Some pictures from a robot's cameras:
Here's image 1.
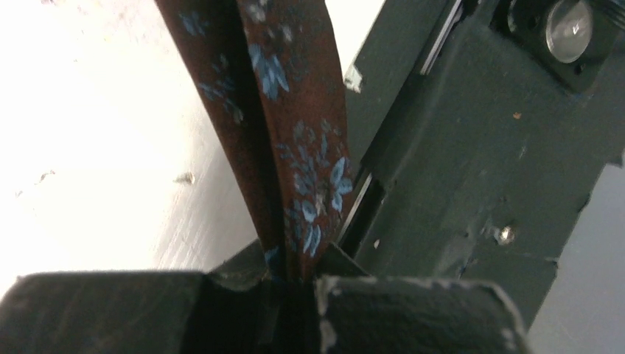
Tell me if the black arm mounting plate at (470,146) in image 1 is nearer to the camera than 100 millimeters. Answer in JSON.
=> {"answer": false}
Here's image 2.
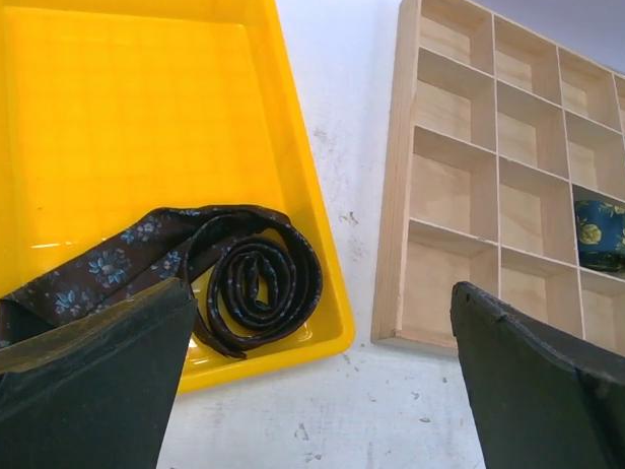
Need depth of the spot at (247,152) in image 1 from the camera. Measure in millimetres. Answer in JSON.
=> {"answer_mm": 89}
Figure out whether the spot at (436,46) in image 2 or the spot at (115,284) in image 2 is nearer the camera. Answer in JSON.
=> {"answer": "spot at (115,284) in image 2"}
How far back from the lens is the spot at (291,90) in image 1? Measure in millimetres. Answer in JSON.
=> {"answer_mm": 91}
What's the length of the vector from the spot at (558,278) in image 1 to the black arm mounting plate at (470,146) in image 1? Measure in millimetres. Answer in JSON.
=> {"answer_mm": 111}
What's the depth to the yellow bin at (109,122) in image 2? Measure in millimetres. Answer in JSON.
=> {"answer_mm": 401}
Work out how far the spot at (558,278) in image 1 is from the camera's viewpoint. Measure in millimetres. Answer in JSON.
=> {"answer_mm": 194}
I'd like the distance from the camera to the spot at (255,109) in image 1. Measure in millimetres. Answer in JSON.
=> {"answer_mm": 89}
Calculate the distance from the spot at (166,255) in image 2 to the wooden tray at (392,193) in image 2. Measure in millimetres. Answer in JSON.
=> {"answer_mm": 228}
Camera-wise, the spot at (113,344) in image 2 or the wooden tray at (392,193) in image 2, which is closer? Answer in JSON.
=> {"answer": "spot at (113,344) in image 2"}
